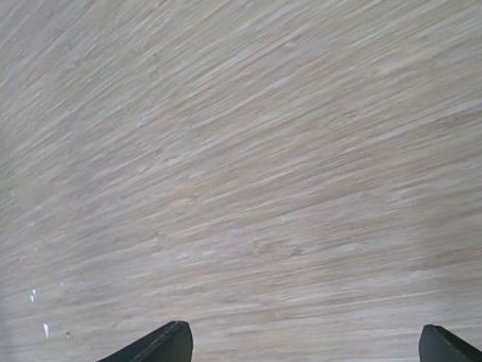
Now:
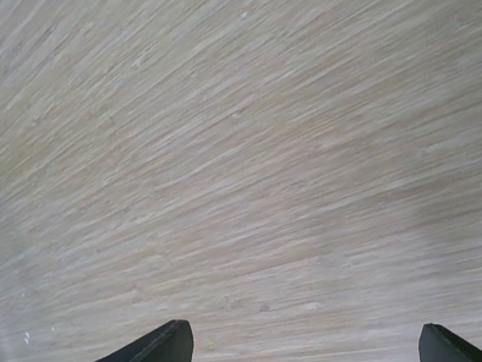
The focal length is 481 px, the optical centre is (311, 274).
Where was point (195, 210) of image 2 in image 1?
[232, 148]
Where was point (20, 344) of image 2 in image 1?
[24, 302]
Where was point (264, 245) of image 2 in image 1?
[305, 182]
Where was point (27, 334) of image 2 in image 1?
[34, 291]
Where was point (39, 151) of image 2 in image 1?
[75, 93]
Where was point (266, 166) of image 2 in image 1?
[316, 97]
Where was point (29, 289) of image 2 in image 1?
[43, 242]
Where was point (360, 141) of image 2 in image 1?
[423, 63]
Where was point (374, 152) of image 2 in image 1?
[438, 74]
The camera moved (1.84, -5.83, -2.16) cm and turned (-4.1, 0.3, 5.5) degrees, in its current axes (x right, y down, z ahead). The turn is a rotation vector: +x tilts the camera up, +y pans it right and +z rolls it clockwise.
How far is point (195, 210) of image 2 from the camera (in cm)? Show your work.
Same point in image 1: (232, 148)
Lens distortion: small
With the camera's turn undone = (232, 148) rotated by (4.1, -0.3, -5.5) degrees = (214, 119)
Disparity in y = 119 - 210 = -91 px
Pixels from centre = 119 - 274 = -155 px
Depth = (focal length × move down - pixels from centre × move ahead) / disparity = (481 × (-5.83) - (-155) × (-2.16)) / (-91) = (-2804.23 - 334.8) / (-91) = -3139.03 / (-91) = 34.5 cm
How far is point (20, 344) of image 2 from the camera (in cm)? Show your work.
Same point in image 1: (24, 302)
Lens distortion: small
With the camera's turn undone = (24, 302) rotated by (4.1, -0.3, -5.5) degrees = (24, 295)
Disparity in y = 295 - 344 = -49 px
Pixels from centre = 295 - 274 = 21 px
Depth = (focal length × move down - pixels from centre × move ahead) / disparity = (481 × (-5.83) - 21 × (-2.16)) / (-49) = (-2804.23 - (-45.36)) / (-49) = -2758.87 / (-49) = 56.3 cm
